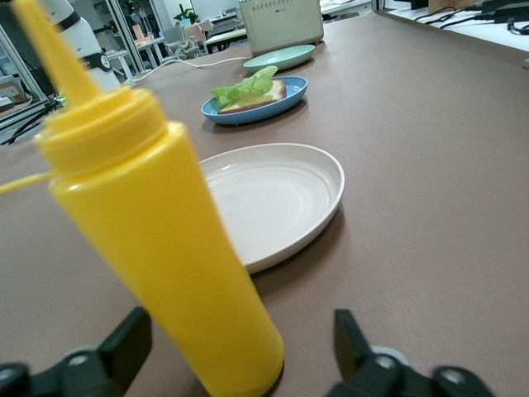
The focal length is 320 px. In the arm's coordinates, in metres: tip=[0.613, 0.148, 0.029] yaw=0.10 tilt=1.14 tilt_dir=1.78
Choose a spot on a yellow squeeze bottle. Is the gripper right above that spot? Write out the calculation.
Yellow squeeze bottle: at (129, 184)
Where the gripper would land: (261, 352)
Error right in the picture ≈ -0.002 m
Error up in the picture ≈ -0.031 m, ignoring height (the point only appears above the landing spot because of the viewpoint)
Picture right, in the arm's axes = (cos(yaw), sin(yaw)) = (cos(0.10), sin(0.10)) = (0.995, 0.100)
Picture up, in the arm's axes = (-sin(yaw), cos(yaw)) = (-0.100, 0.995)
Move = error right · picture right + error up · picture up = -0.002 · (0.995, 0.100) + (-0.031) · (-0.100, 0.995) = (0.001, -0.031) m
Goal = tip + move = (0.613, 0.148) + (0.001, -0.031) = (0.614, 0.117) m
Distance to move = √(0.001² + (-0.031)²) = 0.031 m
Lined up (within 0.02 m)? 0.031 ≥ 0.02, so no
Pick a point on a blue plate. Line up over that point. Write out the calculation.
Blue plate: at (240, 117)
Where the gripper would land: (261, 352)
Error right in the picture ≈ -0.029 m
Error up in the picture ≈ 0.393 m
Picture right, in the arm's axes = (cos(yaw), sin(yaw)) = (cos(0.10), sin(0.10)) = (0.995, 0.100)
Picture up, in the arm's axes = (-sin(yaw), cos(yaw)) = (-0.100, 0.995)
Move = error right · picture right + error up · picture up = -0.029 · (0.995, 0.100) + 0.393 · (-0.100, 0.995) = (-0.068, 0.388) m
Goal = tip + move = (0.613, 0.148) + (-0.068, 0.388) = (0.545, 0.536) m
Distance to move = √((-0.068)² + 0.388²) = 0.394 m
Already lined up (within 0.02 m)? 0.394 ≥ 0.02, so no
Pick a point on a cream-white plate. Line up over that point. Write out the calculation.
Cream-white plate: at (276, 192)
Where the gripper would land: (261, 352)
Error right in the picture ≈ 0.018 m
Error up in the picture ≈ 0.156 m
Picture right, in the arm's axes = (cos(yaw), sin(yaw)) = (cos(0.10), sin(0.10)) = (0.995, 0.100)
Picture up, in the arm's axes = (-sin(yaw), cos(yaw)) = (-0.100, 0.995)
Move = error right · picture right + error up · picture up = 0.018 · (0.995, 0.100) + 0.156 · (-0.100, 0.995) = (0.002, 0.157) m
Goal = tip + move = (0.613, 0.148) + (0.002, 0.157) = (0.615, 0.305) m
Distance to move = √(0.002² + 0.157²) = 0.157 m
Already lined up (within 0.02 m)? 0.157 ≥ 0.02, so no
